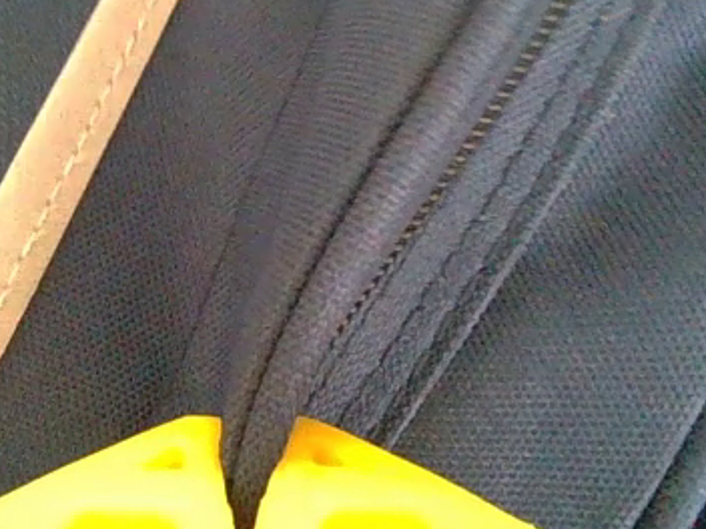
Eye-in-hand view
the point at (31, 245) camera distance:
12 centimetres
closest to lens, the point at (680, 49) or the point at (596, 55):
the point at (596, 55)
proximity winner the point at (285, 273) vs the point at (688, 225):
the point at (285, 273)
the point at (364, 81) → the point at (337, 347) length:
3 centimetres
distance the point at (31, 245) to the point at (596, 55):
9 centimetres
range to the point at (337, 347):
9 centimetres
